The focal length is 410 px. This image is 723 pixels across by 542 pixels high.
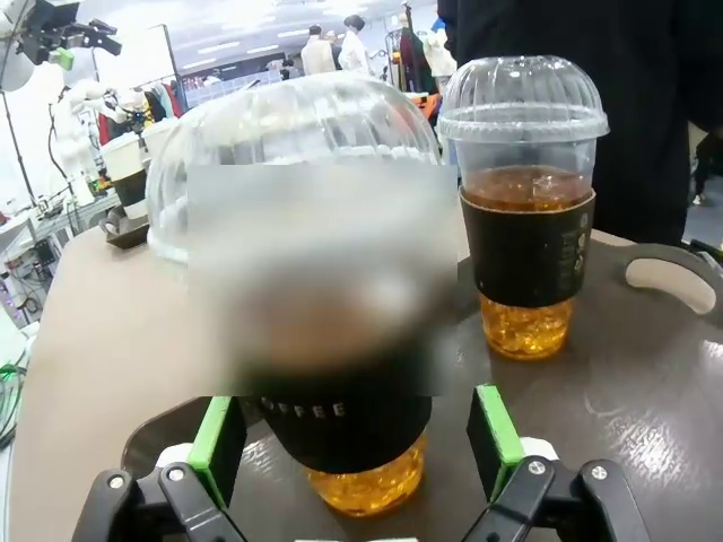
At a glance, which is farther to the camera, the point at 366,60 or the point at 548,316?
the point at 366,60

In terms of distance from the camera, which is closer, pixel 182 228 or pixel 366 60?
pixel 182 228

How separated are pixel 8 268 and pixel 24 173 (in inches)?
26.75

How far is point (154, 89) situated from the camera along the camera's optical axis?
11.455 feet

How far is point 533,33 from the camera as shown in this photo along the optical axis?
405mm

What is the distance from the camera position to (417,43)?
408.8 centimetres

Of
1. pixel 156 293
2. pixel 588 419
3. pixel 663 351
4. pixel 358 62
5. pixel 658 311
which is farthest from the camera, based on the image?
pixel 358 62

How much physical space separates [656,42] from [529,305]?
398 millimetres

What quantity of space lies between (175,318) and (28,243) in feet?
8.672

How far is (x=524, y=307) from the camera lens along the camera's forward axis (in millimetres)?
218

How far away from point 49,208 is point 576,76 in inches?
111.68

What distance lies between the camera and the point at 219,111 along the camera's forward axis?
9.2 centimetres

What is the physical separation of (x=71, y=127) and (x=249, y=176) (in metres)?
2.572

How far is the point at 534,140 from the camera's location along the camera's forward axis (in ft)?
0.551

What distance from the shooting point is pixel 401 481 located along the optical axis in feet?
0.536

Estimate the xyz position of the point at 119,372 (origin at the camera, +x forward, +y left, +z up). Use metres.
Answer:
(0.311, 0.215, -0.080)

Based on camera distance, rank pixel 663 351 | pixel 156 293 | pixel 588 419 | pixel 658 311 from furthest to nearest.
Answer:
1. pixel 156 293
2. pixel 658 311
3. pixel 663 351
4. pixel 588 419

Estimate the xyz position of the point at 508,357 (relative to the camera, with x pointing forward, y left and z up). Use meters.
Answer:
(0.250, -0.094, -0.049)

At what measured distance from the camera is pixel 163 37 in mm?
3805

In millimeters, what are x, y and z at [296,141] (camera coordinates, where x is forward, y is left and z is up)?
(92, 16, 33)

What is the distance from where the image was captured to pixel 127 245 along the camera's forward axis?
60.0 centimetres

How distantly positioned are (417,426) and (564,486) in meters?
0.062

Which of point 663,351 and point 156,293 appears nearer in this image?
point 663,351
